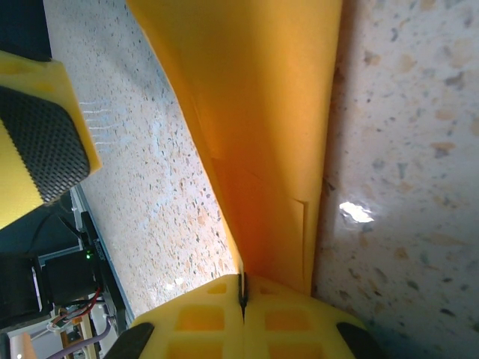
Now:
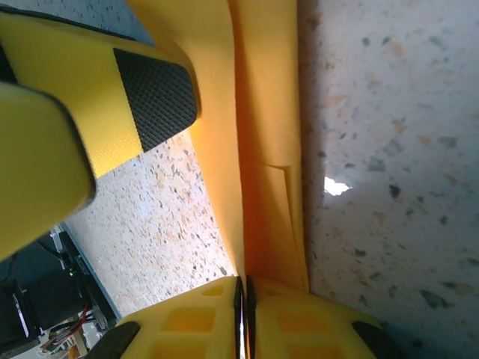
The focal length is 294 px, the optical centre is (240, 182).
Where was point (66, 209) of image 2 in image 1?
moved
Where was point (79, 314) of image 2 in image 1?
[90, 295]
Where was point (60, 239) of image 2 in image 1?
[81, 218]
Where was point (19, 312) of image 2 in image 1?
[36, 285]
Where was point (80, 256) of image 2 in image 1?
[98, 240]
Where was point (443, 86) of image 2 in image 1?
out of view
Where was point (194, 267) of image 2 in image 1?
hidden
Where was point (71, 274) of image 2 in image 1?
[88, 256]
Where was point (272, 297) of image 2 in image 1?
on the gripper
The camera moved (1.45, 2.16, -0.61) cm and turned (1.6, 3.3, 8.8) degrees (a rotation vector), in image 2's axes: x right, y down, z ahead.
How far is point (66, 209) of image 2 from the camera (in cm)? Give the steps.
In image 1: it moved, so can't triangulate
Estimated depth ≈ 3.8 cm
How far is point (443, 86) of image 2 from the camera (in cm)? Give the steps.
In image 1: out of view, so can't triangulate
Estimated depth ≈ 4.3 cm
